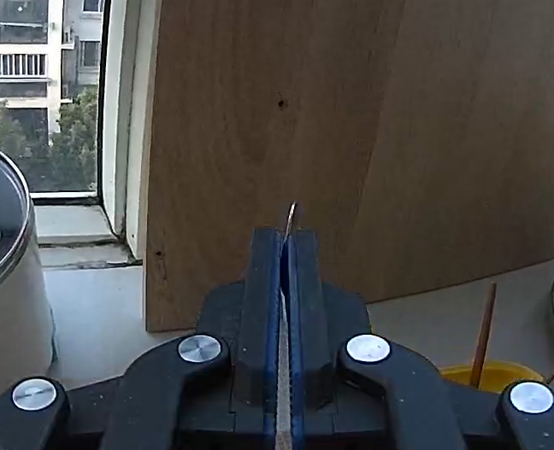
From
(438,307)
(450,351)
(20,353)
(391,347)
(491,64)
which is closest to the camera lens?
(391,347)

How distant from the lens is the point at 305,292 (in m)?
0.10

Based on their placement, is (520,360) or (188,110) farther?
(520,360)

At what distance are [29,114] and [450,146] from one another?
1.234 feet

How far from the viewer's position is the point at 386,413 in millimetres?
74

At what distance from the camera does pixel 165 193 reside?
1.204 ft

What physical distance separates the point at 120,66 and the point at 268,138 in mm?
129

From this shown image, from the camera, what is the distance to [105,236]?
491 mm

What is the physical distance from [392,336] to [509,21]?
1.000 feet

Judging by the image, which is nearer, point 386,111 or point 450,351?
point 386,111

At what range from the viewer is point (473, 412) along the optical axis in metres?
0.07

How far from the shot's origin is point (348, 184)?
420 mm

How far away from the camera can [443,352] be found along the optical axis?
48.3 centimetres

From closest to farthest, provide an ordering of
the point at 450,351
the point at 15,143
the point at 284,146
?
1. the point at 284,146
2. the point at 15,143
3. the point at 450,351

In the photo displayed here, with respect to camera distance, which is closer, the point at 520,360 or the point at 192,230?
the point at 192,230

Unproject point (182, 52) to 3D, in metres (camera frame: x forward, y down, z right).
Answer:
(0.314, -0.107, -0.060)

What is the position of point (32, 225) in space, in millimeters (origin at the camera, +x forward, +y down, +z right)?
(306, 5, -152)

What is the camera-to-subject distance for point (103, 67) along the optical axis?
40.7cm

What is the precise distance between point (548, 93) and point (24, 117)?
496 mm

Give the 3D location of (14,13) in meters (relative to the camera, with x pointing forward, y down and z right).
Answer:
(0.364, -0.162, -0.216)

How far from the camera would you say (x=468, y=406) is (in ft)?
0.25

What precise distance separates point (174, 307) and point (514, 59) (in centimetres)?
36.2

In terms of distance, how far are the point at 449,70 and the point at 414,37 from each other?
49 mm
